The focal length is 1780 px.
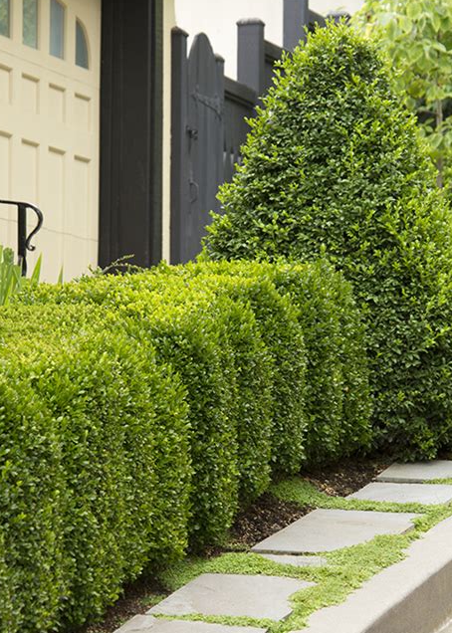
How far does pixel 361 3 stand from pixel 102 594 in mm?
18765

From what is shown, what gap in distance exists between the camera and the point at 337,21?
2170 centimetres

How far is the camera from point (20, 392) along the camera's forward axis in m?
5.02

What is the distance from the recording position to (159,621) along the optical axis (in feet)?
18.4

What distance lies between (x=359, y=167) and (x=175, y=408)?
3.75 meters

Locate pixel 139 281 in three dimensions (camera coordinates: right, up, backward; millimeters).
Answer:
(-402, 165, -8297)

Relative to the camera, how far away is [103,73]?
1448 cm

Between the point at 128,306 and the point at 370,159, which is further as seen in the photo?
the point at 370,159

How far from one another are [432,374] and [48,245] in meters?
4.68

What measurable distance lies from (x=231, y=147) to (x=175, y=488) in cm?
1155

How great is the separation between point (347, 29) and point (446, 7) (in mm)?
6130

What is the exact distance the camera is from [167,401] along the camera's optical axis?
629 cm

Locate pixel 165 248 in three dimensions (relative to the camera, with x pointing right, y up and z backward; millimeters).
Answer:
(-507, 574, -14963)

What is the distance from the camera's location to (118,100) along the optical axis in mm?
14475

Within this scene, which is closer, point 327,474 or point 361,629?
point 361,629

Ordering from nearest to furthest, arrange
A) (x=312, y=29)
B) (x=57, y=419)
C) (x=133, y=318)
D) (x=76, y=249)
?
(x=57, y=419) → (x=133, y=318) → (x=76, y=249) → (x=312, y=29)

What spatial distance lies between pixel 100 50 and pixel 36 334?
27.7 ft

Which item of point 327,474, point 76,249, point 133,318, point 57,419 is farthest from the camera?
point 76,249

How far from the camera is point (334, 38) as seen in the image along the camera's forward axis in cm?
1037

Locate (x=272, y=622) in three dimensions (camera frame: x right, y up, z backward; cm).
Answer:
(14, -96, -554)

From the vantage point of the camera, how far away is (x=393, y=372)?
9.61 m

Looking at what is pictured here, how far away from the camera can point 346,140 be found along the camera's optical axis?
9929mm

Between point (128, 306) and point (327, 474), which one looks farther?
point (327, 474)
